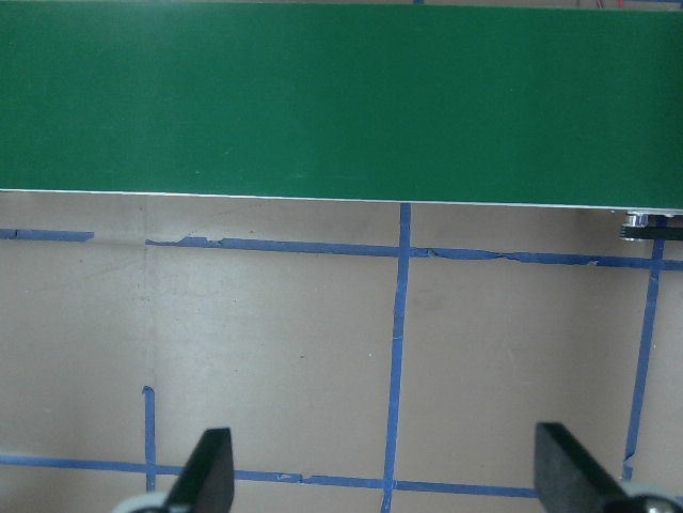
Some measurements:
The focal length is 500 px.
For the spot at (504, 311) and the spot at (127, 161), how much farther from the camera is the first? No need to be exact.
80 millimeters

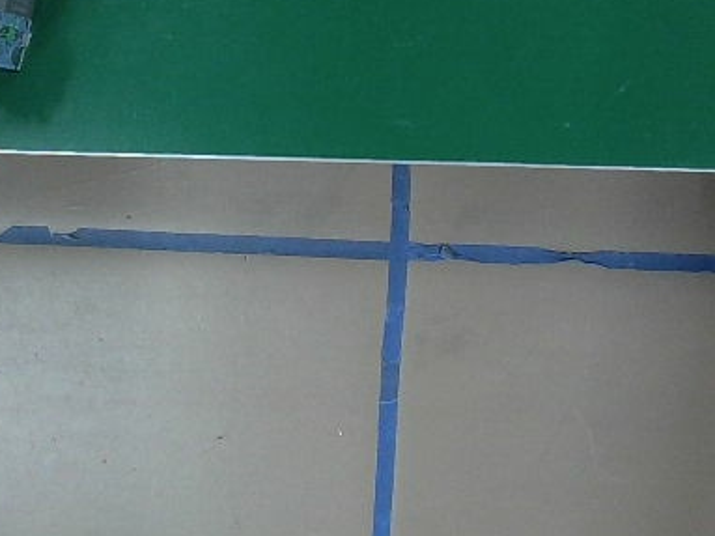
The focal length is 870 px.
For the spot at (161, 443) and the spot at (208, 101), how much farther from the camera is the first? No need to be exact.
97 millimeters

